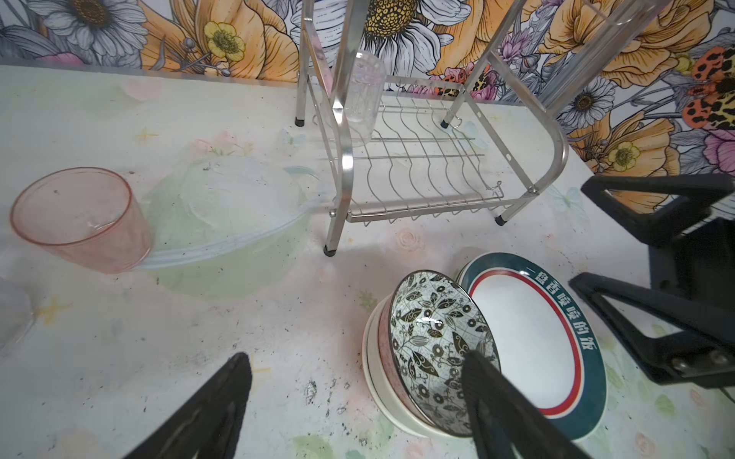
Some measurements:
| estimated depth of point (275, 98) | 45.8 cm |
| point (154, 105) camera distance | 38.0 cm |
| point (644, 442) depth (from camera) | 31.9 cm |
| sensor-to-point (649, 112) distance | 58.3 cm |
| measured distance point (275, 98) to point (649, 112) | 81.6 cm |
| sensor-to-point (133, 382) distance | 22.4 cm |
| point (74, 279) camera distance | 24.9 cm |
